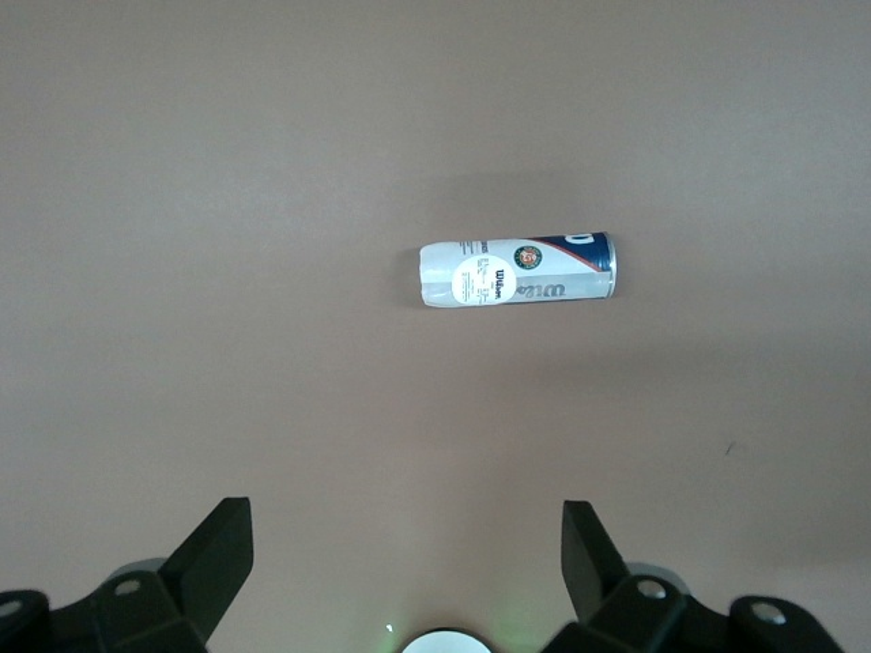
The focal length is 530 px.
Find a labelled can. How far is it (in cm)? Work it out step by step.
Pixel: (549, 268)
Opposite edges: (421, 276), (615, 264)
Apparent span = sqrt((615 - 421)**2 + (276 - 264)**2) = 194 px
Physical span ~ 21.0 cm
Depth = focal length * physical span / apparent span = 530 * 21.0 / 194 = 57.4 cm
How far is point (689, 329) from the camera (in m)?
0.651
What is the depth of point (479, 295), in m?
0.573
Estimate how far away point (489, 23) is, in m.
0.592
